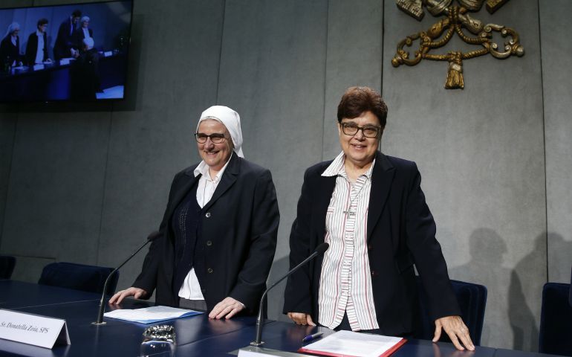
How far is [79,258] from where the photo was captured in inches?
167

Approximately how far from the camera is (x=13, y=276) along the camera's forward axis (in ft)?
14.4

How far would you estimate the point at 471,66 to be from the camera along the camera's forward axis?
3.36 metres

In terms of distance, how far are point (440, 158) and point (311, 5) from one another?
1527 millimetres

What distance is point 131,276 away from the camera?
404 cm

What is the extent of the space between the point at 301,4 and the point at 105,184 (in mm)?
2200

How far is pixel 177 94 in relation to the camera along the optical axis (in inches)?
162

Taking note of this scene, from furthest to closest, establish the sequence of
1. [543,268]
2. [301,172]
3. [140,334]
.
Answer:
[301,172], [543,268], [140,334]

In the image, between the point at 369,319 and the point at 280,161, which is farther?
the point at 280,161

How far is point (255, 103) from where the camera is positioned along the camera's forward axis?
12.6 feet

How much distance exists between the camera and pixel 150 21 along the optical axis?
429cm

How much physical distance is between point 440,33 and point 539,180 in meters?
1.18

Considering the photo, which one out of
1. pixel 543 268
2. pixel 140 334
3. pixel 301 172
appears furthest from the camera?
pixel 301 172

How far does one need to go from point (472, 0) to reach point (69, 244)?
3.71 m

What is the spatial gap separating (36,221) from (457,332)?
4.01 metres

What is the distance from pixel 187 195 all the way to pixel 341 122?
0.81 m

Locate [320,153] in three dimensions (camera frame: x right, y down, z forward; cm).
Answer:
(25, -18, 363)

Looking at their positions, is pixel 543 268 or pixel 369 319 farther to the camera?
pixel 543 268

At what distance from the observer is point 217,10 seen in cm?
411

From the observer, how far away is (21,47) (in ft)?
14.4

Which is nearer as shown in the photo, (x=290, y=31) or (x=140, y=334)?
(x=140, y=334)

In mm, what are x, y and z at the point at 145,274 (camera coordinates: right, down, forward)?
(-606, 413, 2154)

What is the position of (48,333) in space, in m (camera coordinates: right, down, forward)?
(-0.59, 0.39, 1.25)
